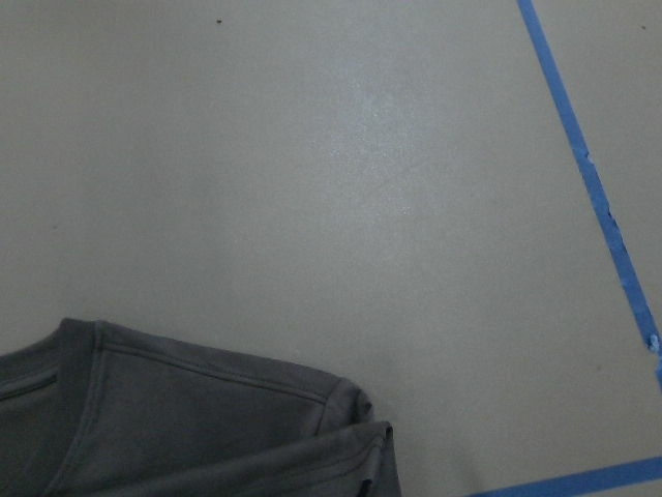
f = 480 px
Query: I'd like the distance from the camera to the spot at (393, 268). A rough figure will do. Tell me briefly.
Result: Close to 28 centimeters.
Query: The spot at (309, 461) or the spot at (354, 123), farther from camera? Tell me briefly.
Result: The spot at (354, 123) is the more distant one.
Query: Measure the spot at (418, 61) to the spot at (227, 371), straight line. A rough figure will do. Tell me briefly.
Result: Roughly 23 centimeters.
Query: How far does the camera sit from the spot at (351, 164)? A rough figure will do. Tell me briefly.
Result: That's 30 centimeters.
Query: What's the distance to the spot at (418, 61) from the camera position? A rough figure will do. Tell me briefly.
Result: I'd say 33 centimeters.
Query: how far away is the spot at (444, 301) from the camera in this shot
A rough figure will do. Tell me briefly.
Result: Approximately 27 centimeters.
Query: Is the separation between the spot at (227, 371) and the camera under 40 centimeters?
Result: yep
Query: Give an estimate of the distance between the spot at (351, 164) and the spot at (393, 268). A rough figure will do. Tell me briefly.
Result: Roughly 7 centimeters in a straight line.
